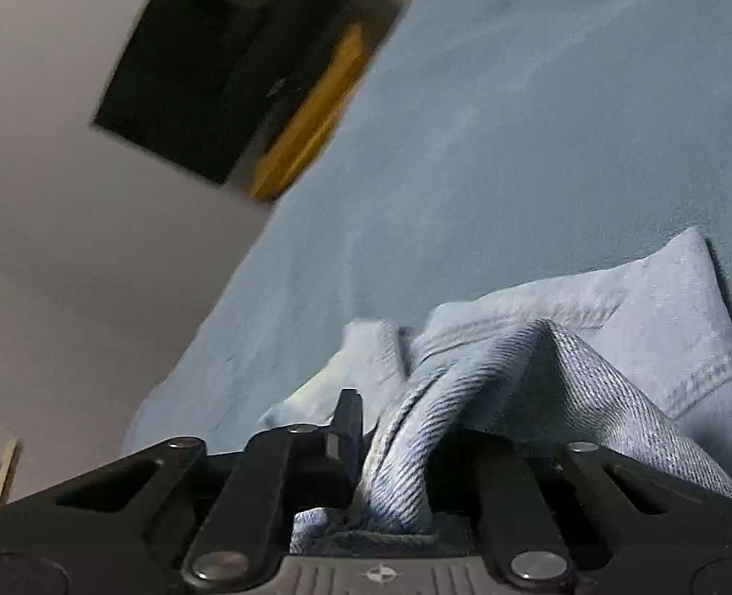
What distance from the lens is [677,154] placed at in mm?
249

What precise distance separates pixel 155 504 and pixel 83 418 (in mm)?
2411

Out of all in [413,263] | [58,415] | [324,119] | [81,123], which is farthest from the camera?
[58,415]

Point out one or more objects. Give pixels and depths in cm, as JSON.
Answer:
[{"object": "bed cover", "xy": [668, 60], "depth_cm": 26.4}, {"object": "black screen", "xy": [225, 46], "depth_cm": 138.4}, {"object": "orange board", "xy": [311, 119], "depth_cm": 136.7}]

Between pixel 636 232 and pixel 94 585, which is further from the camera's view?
pixel 636 232

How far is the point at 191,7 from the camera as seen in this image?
4.258 feet

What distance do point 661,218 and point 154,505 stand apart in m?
0.26

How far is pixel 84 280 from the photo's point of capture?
2.13 metres

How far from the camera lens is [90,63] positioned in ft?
4.98

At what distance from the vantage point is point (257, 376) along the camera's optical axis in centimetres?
61.9

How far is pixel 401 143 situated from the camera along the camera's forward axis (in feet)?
1.69

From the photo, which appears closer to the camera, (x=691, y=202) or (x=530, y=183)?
(x=691, y=202)

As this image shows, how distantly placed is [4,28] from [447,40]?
1.71 m

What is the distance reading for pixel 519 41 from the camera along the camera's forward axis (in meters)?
0.40

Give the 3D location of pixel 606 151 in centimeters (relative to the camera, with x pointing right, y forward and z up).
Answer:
(14.2, 29.5, 8.5)

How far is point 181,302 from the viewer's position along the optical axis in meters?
2.21

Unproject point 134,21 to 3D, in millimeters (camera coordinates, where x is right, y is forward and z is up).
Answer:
(-721, 1443, 845)

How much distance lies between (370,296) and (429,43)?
27.4 cm
